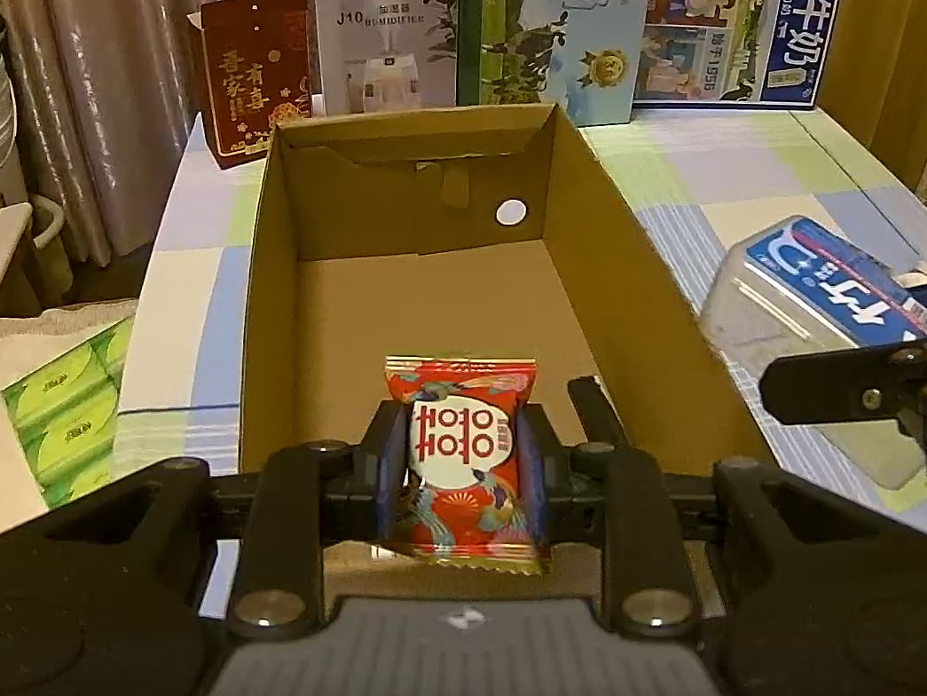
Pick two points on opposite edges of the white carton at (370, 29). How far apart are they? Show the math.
True span ≈ 13.3 cm
Edges: (316, 33), (455, 23)
Apparent span = √((455 - 316)² + (33 - 23)²) = 139 px
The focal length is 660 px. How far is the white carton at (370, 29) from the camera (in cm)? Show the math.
Depth = focal length × true span / apparent span = 660 × 13.3 / 139 = 63.2 cm
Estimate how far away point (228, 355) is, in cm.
45.3
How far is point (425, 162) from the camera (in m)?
0.492
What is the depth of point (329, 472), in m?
0.104
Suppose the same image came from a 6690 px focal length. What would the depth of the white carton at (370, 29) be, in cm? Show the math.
Depth = focal length × true span / apparent span = 6690 × 13.3 / 139 = 640.1 cm
